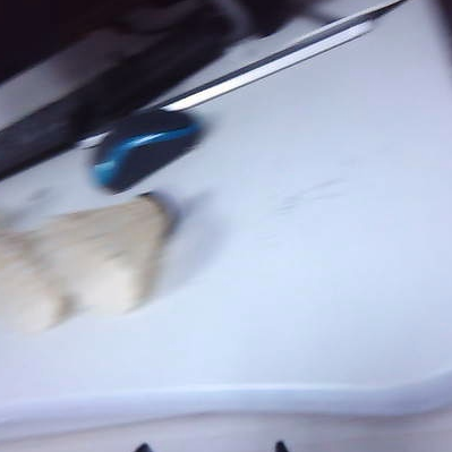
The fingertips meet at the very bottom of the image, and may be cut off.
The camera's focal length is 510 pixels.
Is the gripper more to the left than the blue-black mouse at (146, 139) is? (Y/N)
N
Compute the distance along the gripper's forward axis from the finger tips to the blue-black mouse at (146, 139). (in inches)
~12.0 in
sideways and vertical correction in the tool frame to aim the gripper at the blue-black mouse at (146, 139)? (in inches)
left 3.4 in, then down 2.0 in
